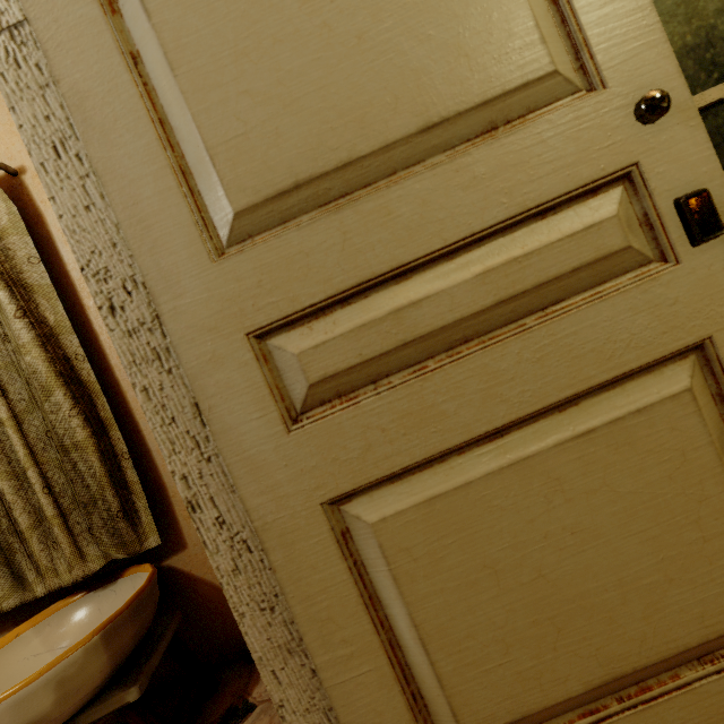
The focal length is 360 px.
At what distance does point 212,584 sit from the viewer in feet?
5.24

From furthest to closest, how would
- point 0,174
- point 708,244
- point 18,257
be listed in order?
point 0,174, point 18,257, point 708,244

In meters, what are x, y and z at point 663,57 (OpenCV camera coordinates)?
(0.58, -0.58, 0.69)

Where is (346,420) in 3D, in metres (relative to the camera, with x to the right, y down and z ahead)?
(-0.03, 0.11, 0.71)

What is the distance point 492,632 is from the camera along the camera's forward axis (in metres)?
0.72

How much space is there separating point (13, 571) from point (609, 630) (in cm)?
214

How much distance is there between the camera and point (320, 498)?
0.72 meters

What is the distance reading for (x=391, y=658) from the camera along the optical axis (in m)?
0.73

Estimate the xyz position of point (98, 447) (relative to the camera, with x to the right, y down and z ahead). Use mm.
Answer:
(-1065, 346, 1466)

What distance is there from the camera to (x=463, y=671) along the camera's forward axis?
720mm

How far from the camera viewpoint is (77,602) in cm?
154

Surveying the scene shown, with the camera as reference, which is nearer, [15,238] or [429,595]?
[429,595]

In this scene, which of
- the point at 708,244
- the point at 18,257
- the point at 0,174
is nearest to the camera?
the point at 708,244

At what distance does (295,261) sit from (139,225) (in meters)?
0.31

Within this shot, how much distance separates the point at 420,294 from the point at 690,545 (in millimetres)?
724

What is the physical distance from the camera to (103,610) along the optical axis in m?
1.52

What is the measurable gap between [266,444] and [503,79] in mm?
843

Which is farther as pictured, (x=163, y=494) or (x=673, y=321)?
(x=163, y=494)

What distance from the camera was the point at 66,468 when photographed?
145cm

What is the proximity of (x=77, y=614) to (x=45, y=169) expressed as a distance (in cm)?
173

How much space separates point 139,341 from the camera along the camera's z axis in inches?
29.4

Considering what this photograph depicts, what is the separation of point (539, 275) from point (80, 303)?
1801 millimetres
